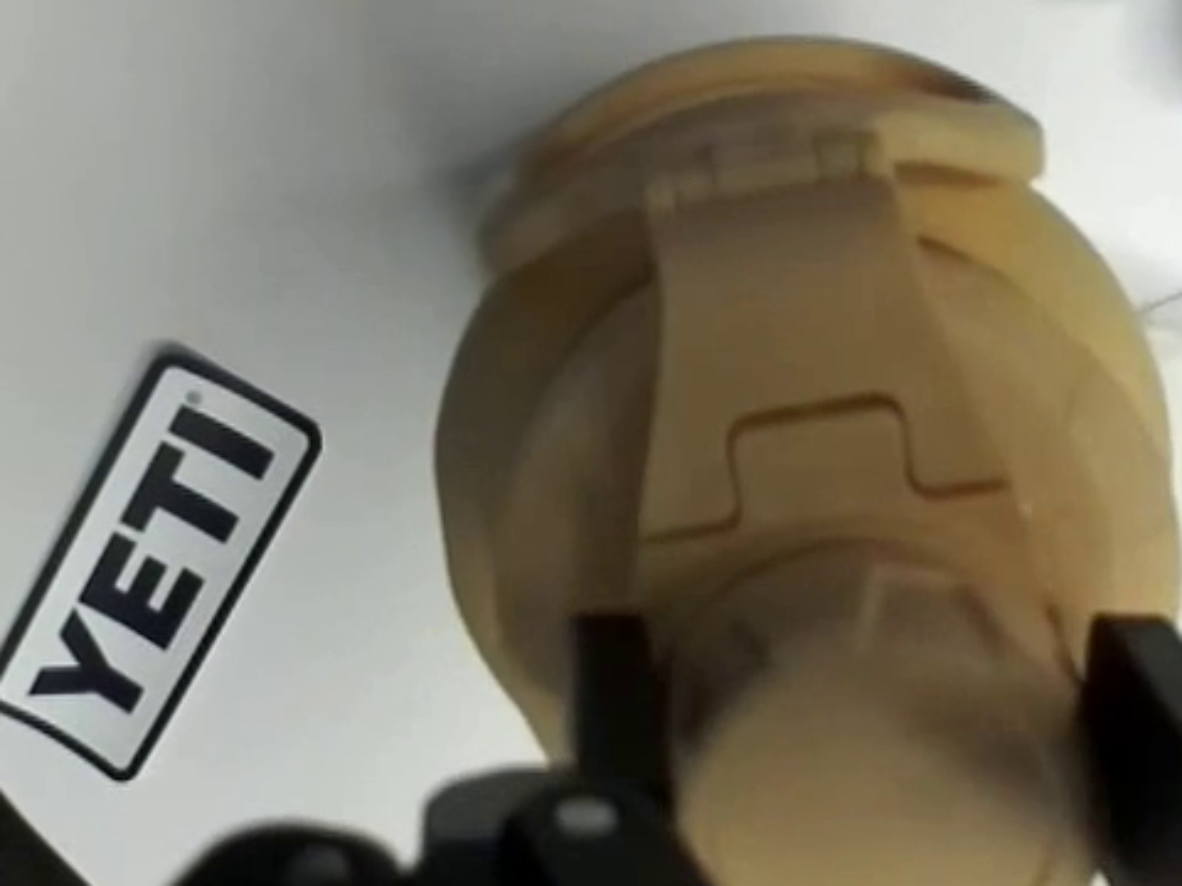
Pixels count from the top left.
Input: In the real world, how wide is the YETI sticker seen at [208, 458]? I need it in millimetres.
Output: Looks like 43 millimetres.
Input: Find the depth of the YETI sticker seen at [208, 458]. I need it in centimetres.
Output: 42.0 centimetres, roughly.
